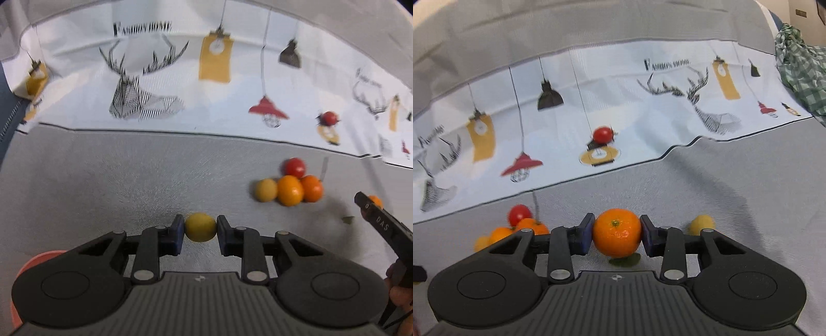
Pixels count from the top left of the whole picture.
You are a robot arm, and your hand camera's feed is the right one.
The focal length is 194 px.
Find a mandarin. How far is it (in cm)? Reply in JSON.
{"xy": [617, 232], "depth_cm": 11.6}
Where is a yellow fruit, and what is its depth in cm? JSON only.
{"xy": [701, 224], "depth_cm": 17.6}
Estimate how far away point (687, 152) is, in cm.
27.0
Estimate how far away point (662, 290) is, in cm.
5.0
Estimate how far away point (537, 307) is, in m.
0.040
